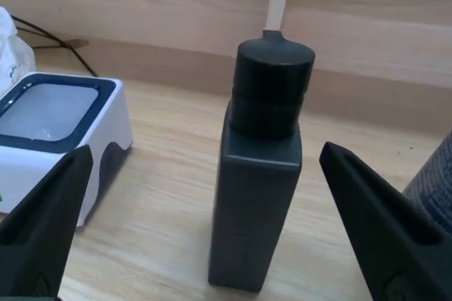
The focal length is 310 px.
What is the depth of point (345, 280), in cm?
20.4
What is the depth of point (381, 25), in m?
0.395
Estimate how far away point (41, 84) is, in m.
0.266
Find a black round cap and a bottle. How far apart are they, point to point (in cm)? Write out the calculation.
Black round cap: at (275, 60), depth ≈ 10.8 cm
Bottle: at (260, 139), depth ≈ 12.9 cm
Gap in the image plane ≈ 2.7 cm
Depth gap = 12.9 - 10.8 = 2.1 cm
Straight-line distance = √(gap in the image plane² + depth gap²) = √(2.7² + 2.1²) = 3.4 cm
